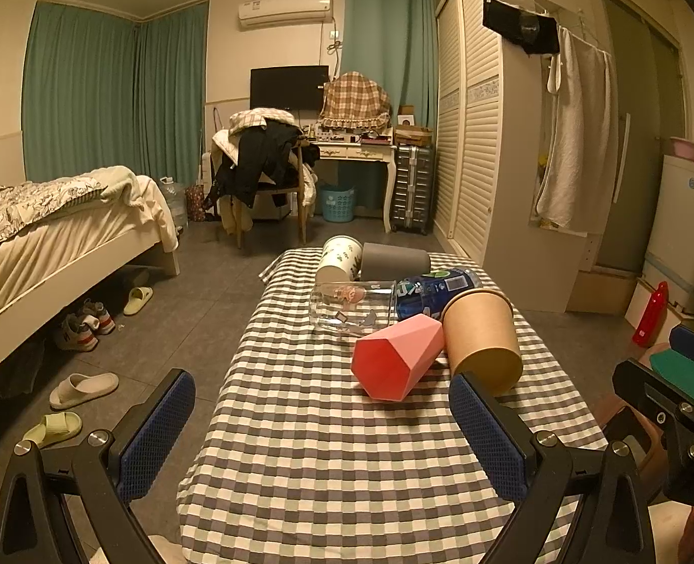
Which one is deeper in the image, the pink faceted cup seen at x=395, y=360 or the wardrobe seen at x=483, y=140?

The wardrobe is more distant.

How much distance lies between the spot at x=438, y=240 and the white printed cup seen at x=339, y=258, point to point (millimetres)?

~2093 mm

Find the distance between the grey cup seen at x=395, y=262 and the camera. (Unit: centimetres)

Maybe 45.2 cm.

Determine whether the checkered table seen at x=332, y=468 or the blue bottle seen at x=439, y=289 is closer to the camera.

The checkered table, it seems.

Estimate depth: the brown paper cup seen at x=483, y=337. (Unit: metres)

Close to 0.266 m.

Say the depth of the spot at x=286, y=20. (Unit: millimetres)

Around 2104 mm.

